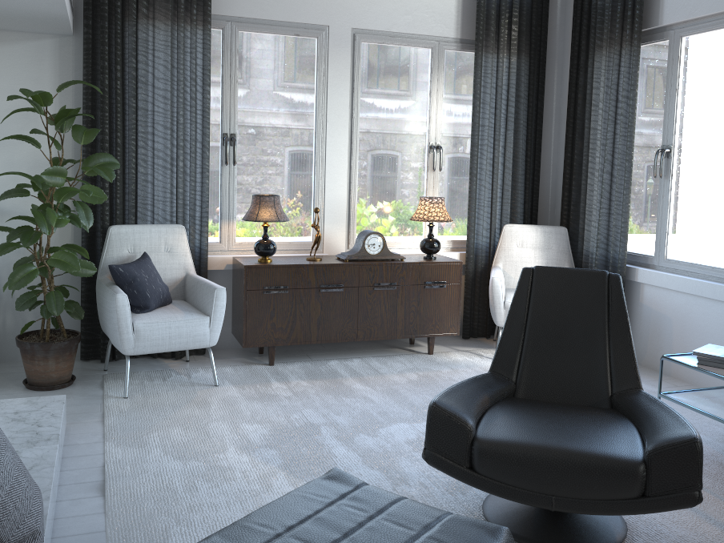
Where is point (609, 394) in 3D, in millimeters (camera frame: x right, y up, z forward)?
(897, -444, 2612)

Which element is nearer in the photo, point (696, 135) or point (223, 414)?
point (223, 414)

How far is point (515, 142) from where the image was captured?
4.94m

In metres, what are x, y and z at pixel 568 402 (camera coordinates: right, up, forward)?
(0.76, -0.48, 2.67)

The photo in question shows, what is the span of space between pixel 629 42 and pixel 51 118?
339 centimetres

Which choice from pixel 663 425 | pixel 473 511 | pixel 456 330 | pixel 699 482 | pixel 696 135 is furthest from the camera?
pixel 456 330

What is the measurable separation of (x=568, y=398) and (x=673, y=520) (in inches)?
20.5

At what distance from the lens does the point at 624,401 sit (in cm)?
253

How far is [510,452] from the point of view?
221 cm

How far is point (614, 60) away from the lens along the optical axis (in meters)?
4.43

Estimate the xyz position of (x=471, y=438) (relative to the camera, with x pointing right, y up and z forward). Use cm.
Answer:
(34, -52, 226)

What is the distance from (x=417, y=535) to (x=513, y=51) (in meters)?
3.94

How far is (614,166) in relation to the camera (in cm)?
452

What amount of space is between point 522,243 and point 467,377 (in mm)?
1212

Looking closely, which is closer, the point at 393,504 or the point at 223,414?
the point at 393,504

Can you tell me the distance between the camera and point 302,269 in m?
4.16

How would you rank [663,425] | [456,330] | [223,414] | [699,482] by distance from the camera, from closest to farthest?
[699,482] → [663,425] → [223,414] → [456,330]

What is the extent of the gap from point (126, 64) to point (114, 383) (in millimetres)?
1807

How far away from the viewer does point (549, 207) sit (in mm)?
5265

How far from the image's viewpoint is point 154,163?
412cm

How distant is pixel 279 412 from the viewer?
11.2 ft

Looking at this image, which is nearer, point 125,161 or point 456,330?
point 125,161

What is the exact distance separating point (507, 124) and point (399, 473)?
2.90 meters
